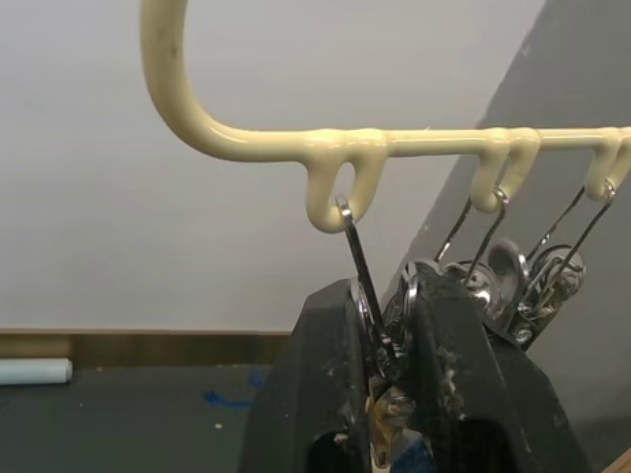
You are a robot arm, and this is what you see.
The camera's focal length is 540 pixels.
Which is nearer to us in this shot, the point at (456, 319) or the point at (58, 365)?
the point at (456, 319)
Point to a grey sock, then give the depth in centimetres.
can't see any grey sock
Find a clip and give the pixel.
(370, 300)
